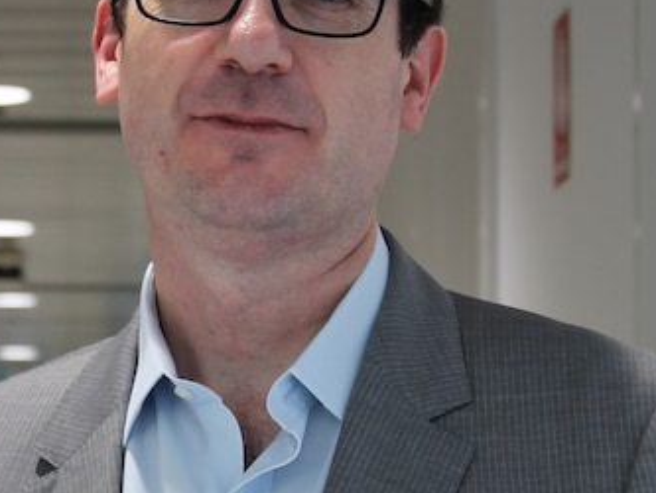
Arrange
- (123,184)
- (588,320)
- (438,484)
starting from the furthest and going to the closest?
(123,184) > (588,320) > (438,484)

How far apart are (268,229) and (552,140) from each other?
3.00 m

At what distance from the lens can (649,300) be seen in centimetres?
393

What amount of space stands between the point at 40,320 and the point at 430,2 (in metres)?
15.6

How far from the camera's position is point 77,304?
16.3 metres

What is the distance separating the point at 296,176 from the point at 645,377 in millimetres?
276

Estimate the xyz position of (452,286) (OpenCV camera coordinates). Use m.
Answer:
(0.31, 0.10, 6.22)

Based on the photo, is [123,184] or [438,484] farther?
[123,184]

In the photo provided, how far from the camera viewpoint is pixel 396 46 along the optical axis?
1806 millimetres

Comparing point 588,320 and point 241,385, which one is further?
point 588,320

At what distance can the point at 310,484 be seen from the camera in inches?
69.3

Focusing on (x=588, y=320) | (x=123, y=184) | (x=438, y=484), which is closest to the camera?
(x=438, y=484)

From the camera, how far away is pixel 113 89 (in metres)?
1.89

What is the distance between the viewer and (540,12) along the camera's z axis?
478 centimetres

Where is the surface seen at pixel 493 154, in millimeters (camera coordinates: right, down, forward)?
(352, -195, 5268)

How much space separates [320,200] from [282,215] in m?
0.03

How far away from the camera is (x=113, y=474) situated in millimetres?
1789

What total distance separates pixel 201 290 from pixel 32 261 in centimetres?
1209

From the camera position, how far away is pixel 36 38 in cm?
796

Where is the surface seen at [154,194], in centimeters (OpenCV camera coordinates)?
(-12, -4, 175)

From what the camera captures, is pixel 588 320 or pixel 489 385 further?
pixel 588 320

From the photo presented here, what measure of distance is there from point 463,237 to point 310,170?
443cm

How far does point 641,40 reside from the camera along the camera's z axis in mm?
3979
